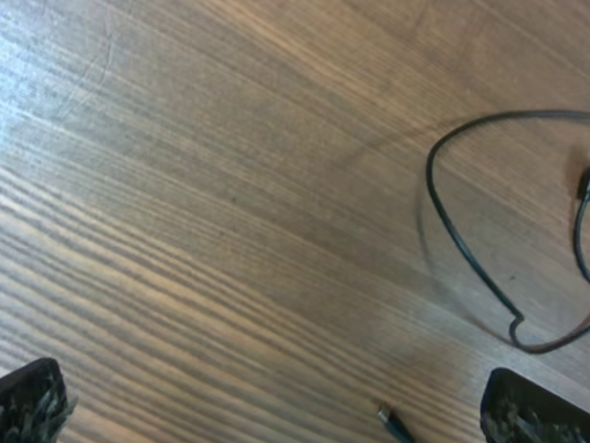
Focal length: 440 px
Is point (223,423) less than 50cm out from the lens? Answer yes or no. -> yes
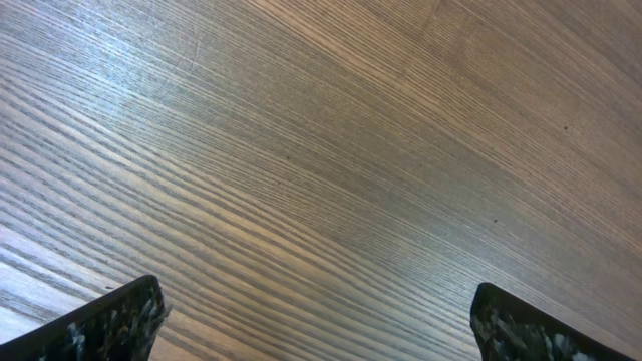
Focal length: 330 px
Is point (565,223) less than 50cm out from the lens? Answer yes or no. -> yes
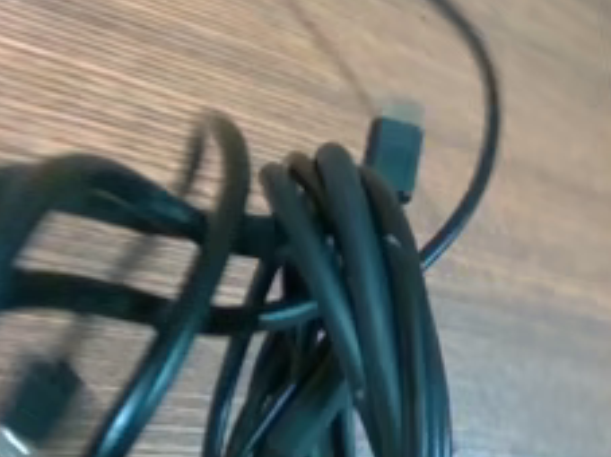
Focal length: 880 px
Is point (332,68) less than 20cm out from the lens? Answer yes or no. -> no
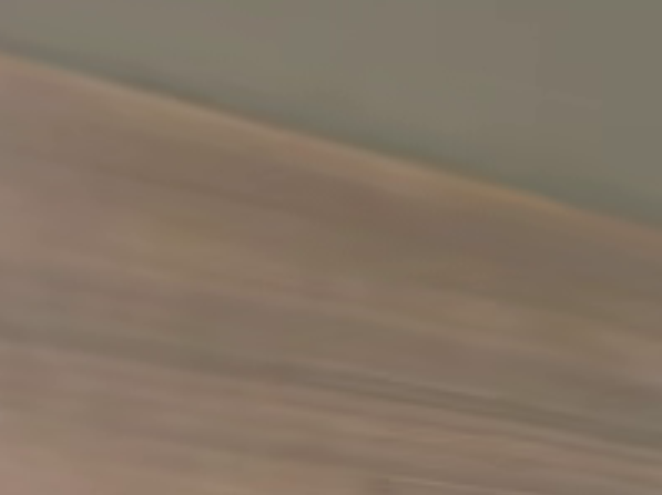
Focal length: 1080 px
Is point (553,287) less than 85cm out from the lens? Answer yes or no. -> yes
